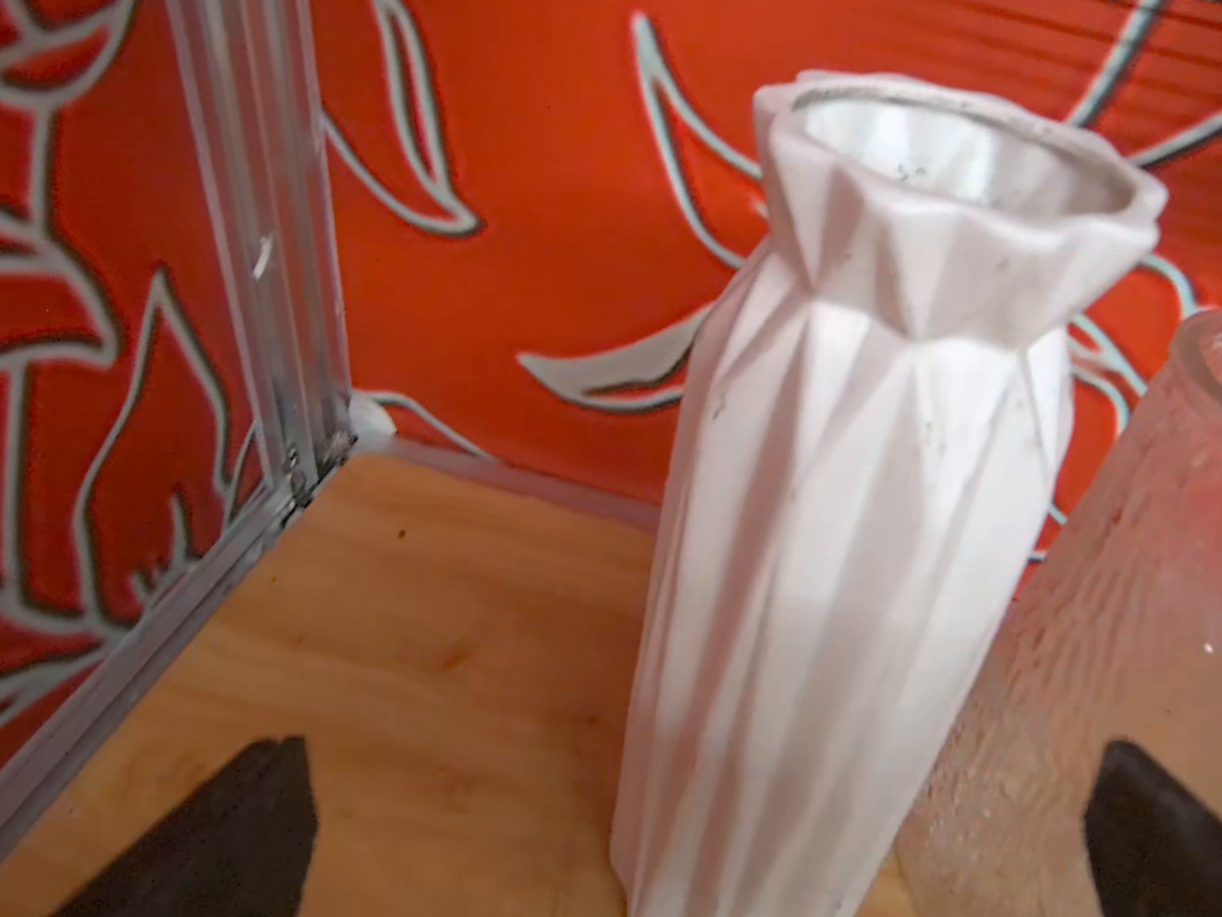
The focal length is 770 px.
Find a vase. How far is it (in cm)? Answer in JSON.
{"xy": [878, 390], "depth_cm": 13.1}
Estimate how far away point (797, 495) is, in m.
0.142
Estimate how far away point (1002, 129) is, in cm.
15.6
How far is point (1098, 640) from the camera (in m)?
0.189
